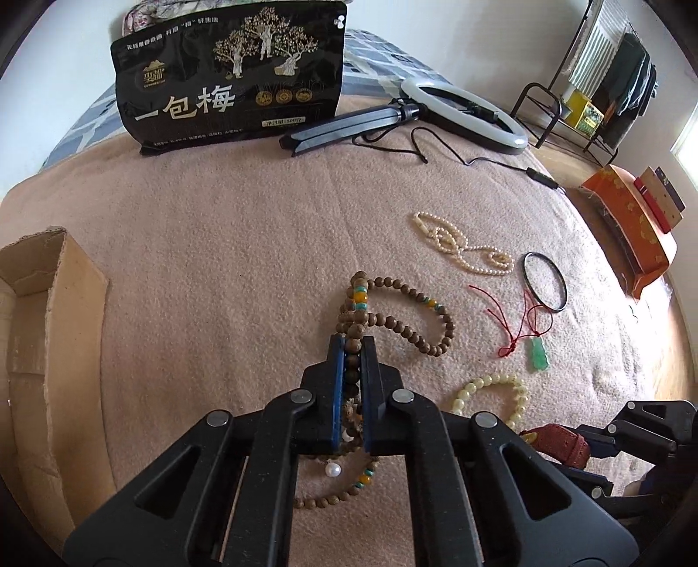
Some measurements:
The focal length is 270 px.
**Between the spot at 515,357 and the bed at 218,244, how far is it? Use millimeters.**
roughly 240mm

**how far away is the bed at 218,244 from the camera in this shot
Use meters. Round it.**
0.18m.

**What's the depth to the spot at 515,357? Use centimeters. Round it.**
Looks like 17cm.

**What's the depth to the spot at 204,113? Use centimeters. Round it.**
Roughly 20cm from the viewpoint.

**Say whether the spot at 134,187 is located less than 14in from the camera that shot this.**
yep

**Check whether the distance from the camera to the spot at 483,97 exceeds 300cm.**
nope

